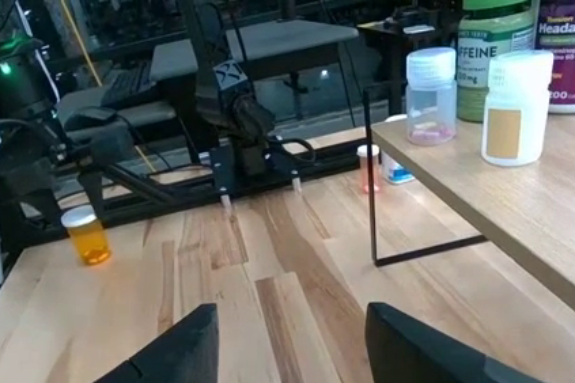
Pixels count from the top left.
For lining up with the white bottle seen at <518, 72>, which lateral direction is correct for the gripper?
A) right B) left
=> A
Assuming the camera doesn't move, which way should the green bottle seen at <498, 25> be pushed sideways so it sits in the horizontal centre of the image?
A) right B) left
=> B
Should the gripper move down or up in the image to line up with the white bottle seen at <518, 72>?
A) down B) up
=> B
